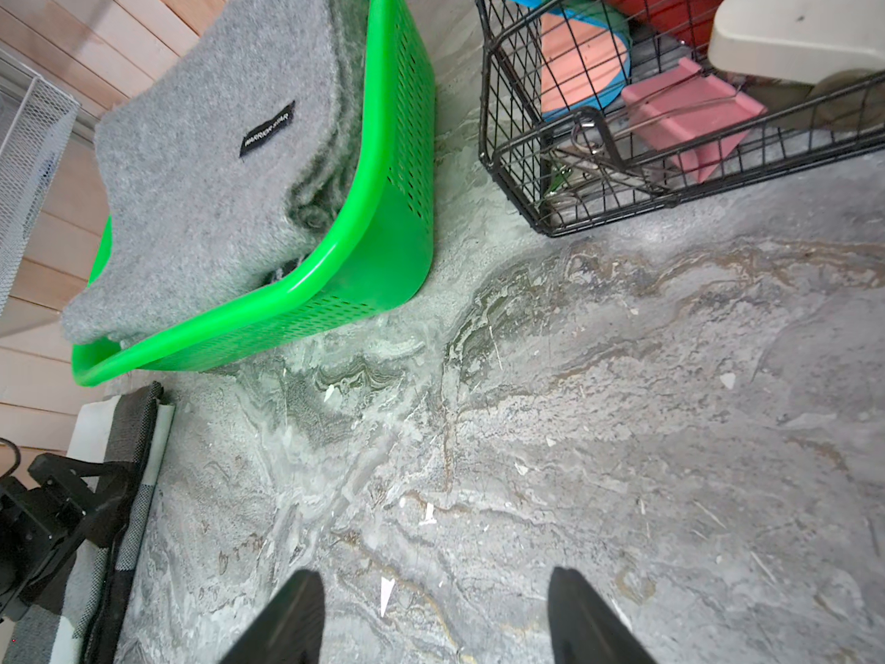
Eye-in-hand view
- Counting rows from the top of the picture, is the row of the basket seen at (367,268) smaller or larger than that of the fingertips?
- Smaller
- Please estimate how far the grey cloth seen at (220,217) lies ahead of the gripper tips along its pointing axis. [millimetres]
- 208 millimetres
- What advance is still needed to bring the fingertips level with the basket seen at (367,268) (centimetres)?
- 16.1 centimetres
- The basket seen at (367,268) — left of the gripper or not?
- Yes
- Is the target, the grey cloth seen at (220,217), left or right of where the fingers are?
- Left
